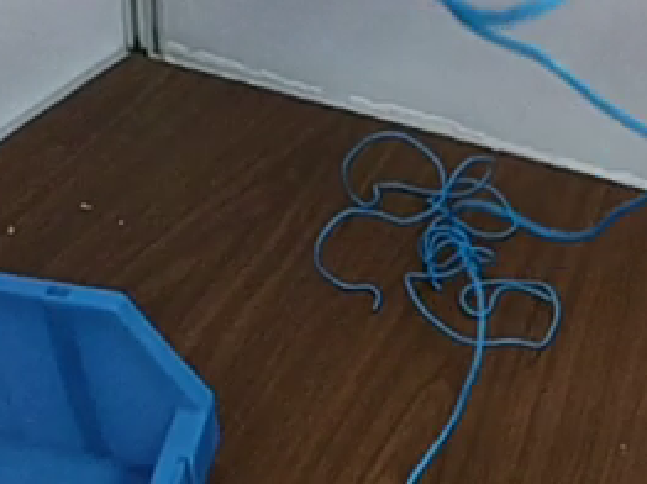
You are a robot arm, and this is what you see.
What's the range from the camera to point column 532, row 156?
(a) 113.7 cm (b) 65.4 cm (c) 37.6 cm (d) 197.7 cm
b
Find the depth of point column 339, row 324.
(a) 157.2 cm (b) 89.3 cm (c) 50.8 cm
c
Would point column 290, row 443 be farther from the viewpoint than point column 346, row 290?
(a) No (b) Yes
a
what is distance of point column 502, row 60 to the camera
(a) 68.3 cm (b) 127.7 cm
a
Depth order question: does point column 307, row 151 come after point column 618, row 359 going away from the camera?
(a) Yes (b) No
a
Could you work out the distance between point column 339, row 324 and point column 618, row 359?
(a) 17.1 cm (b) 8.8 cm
a
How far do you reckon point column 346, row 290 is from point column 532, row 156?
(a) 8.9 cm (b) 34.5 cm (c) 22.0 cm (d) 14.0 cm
c
